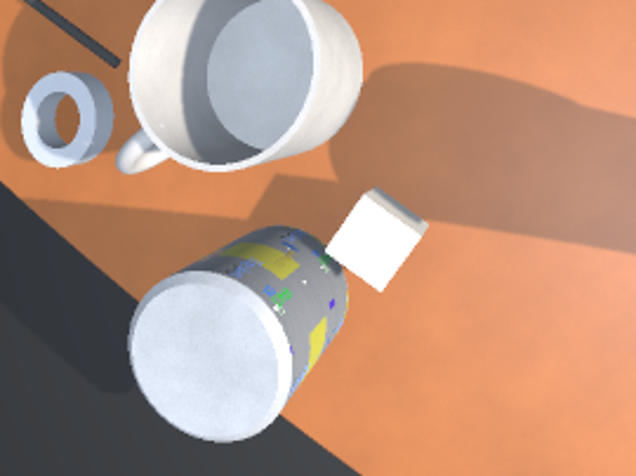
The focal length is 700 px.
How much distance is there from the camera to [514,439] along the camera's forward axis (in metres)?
0.364

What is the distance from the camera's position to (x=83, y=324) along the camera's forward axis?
114.3 cm

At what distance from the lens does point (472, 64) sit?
13.18 inches

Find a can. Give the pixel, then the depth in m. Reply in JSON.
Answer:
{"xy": [236, 333], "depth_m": 0.272}

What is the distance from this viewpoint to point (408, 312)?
36.6 cm

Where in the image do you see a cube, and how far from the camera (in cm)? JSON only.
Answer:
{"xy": [375, 236], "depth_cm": 32.9}
